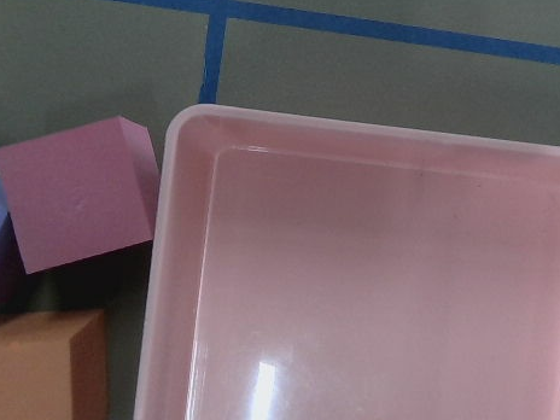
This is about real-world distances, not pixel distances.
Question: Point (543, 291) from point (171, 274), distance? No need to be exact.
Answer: 223 millimetres

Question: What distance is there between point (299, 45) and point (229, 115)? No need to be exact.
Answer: 122 millimetres

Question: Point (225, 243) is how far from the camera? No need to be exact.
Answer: 323 millimetres

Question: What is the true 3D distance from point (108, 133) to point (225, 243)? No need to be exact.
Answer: 96 millimetres

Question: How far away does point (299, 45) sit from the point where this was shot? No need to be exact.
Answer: 318 millimetres

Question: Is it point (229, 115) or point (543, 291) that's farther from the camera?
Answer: point (543, 291)

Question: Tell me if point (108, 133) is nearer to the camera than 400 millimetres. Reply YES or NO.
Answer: YES

